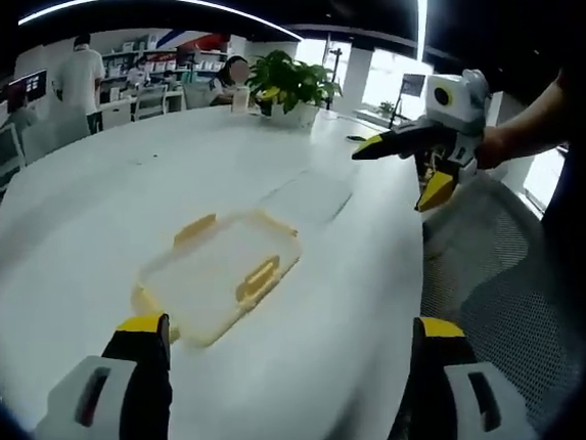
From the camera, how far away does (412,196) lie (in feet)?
1.59

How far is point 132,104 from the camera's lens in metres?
2.00

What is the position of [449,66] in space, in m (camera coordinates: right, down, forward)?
(3.990, -3.907, 3.321)

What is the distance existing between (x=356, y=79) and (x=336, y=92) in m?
5.07

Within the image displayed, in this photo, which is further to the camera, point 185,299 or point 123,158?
point 123,158

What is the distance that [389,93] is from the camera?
14.326 ft

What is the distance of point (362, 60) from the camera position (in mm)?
4278

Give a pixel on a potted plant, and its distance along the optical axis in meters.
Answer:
[291,88], 0.715 meters

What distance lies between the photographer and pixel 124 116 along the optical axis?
6.308ft

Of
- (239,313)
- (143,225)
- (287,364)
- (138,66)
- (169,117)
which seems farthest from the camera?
(138,66)

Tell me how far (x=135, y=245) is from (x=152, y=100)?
3177mm

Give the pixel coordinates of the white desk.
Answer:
(92,221)

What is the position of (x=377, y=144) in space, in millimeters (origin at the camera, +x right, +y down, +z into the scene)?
(107, -95, 247)

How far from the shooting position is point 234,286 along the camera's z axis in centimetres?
20.7

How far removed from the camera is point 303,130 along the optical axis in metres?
0.84

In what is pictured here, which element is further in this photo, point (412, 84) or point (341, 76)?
point (341, 76)

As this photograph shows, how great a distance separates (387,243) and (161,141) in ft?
2.08

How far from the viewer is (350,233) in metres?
0.31

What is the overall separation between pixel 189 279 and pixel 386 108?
14.780ft

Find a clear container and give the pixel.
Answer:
(220,272)
